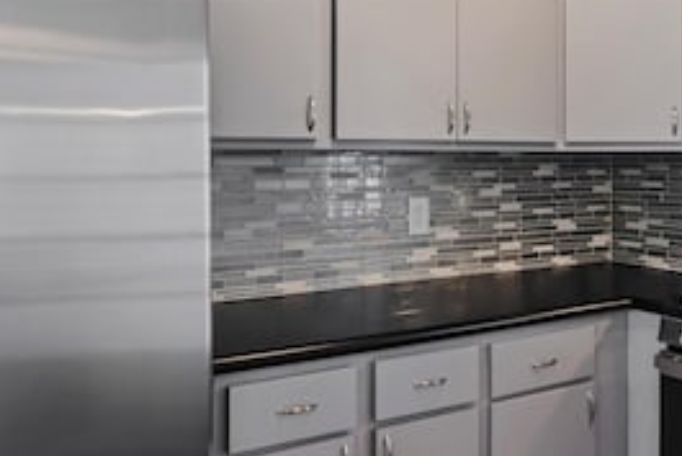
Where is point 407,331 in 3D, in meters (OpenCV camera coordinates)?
(0.18, 0.26, 2.23)

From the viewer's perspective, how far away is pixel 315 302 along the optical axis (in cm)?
265

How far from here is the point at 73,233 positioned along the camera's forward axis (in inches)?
63.2

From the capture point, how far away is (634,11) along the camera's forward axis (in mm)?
2769

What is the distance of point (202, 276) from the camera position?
68.9 inches

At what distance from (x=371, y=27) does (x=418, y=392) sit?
3.44 ft

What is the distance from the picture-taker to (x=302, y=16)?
7.68 feet

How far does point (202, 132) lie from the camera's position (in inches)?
67.6

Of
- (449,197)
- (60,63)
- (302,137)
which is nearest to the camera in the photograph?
(60,63)

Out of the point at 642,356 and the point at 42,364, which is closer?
the point at 42,364

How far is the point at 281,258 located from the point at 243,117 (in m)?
0.58

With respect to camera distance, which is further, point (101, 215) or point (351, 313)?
point (351, 313)

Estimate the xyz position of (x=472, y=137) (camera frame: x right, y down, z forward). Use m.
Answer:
(0.43, -0.29, 2.67)

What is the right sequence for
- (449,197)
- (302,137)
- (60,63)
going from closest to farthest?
(60,63) < (302,137) < (449,197)

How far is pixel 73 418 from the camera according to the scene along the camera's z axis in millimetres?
1647

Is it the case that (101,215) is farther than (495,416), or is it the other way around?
(495,416)

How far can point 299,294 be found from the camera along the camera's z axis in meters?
2.75

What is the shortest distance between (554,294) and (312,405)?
97 cm

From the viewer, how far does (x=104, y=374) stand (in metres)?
1.67

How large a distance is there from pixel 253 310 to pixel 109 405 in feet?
2.90

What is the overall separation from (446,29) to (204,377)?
53.9 inches

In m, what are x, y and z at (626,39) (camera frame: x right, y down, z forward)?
(0.98, -0.64, 2.78)

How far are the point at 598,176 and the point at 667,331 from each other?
44.4 inches
